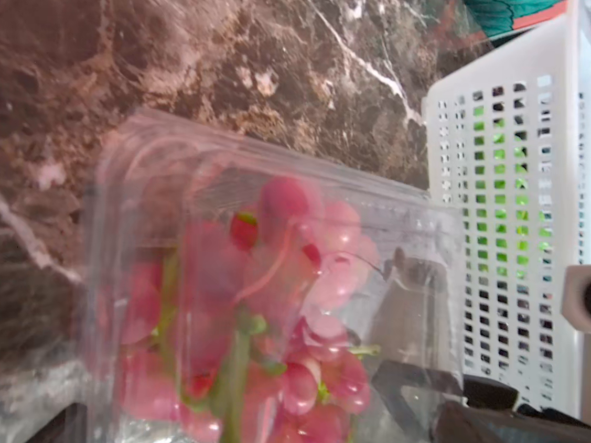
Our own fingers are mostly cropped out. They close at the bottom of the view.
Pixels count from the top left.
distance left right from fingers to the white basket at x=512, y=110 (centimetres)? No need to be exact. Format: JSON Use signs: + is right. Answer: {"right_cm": 18}
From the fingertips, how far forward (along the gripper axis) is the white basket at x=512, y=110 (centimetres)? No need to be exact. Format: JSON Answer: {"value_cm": 19}
